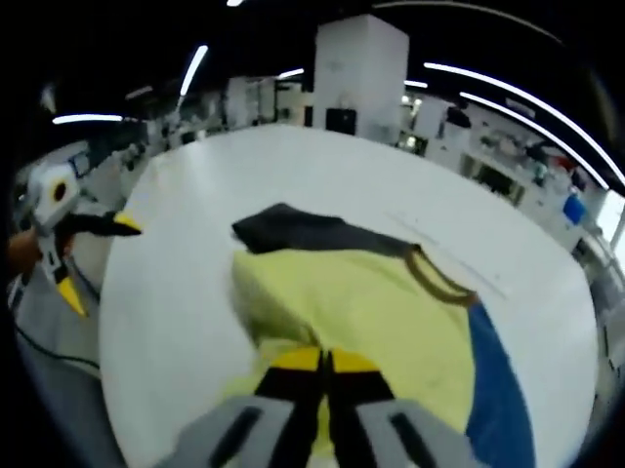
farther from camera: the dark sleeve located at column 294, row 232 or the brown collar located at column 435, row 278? The dark sleeve.
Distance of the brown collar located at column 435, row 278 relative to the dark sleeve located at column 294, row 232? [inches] Approx. 8.9 inches.
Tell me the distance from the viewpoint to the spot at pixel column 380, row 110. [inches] Approx. 88.5 inches.
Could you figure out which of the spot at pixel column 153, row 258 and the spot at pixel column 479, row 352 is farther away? The spot at pixel column 153, row 258.
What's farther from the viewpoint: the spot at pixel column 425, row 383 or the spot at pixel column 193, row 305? The spot at pixel column 193, row 305.
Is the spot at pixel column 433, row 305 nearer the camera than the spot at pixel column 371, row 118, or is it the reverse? The spot at pixel column 433, row 305.
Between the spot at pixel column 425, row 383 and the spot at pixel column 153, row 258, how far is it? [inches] Approx. 17.1 inches.
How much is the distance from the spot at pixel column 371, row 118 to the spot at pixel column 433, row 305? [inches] Approx. 110.9 inches.
